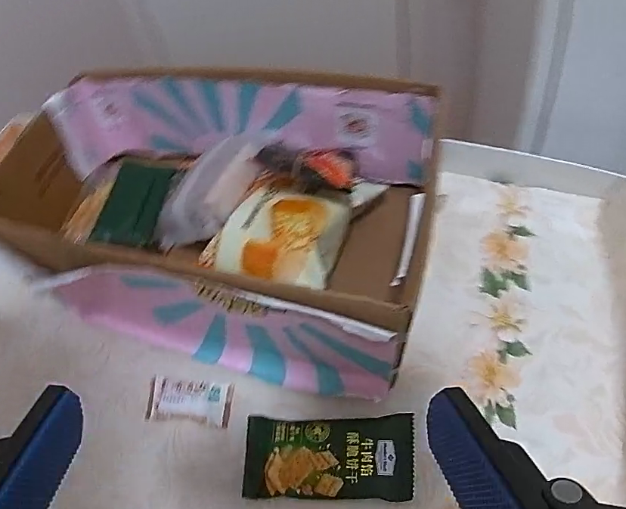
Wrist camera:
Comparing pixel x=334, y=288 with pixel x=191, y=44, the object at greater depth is pixel x=191, y=44.
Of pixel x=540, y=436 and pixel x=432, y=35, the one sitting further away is pixel x=432, y=35.
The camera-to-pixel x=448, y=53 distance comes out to 109.6cm.
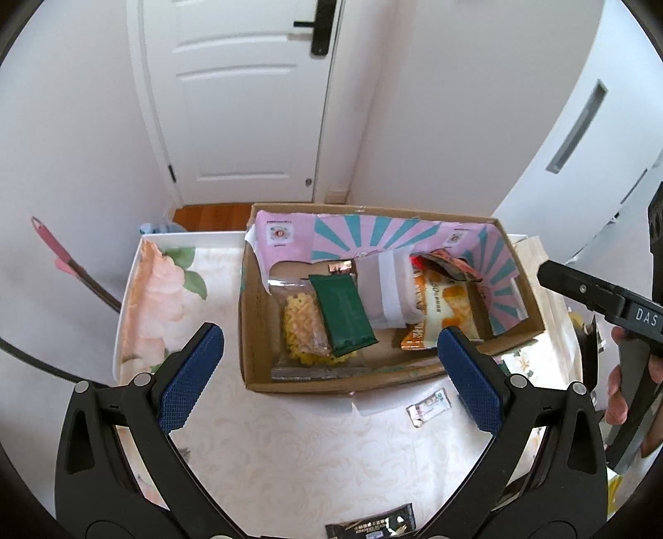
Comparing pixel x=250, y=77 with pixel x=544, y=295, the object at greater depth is pixel x=250, y=77.
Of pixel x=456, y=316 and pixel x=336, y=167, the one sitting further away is pixel x=336, y=167.
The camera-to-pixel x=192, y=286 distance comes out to 29.5cm.
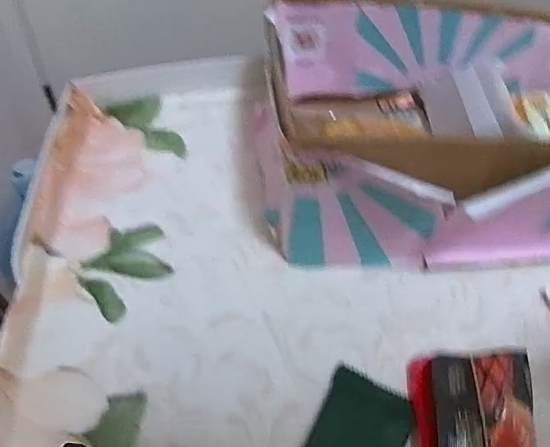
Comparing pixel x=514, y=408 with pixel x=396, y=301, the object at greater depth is pixel x=396, y=301.
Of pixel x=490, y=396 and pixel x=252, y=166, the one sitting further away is pixel x=252, y=166.
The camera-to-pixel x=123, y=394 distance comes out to 26.2cm.
